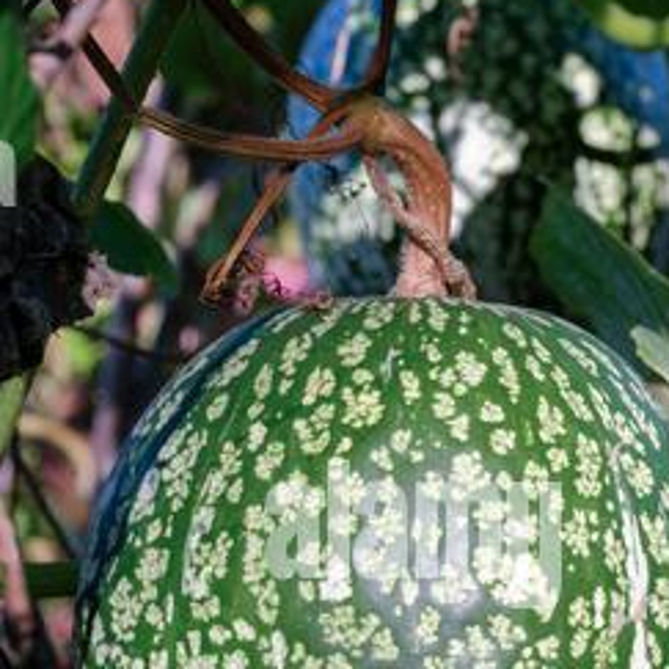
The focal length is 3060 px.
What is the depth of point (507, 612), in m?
0.855
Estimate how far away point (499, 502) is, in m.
0.859
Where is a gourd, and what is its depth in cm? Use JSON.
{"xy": [403, 648], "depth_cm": 84.8}
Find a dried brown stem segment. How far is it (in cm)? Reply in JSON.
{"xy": [419, 205], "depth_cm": 91.6}
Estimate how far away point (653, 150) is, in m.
1.201
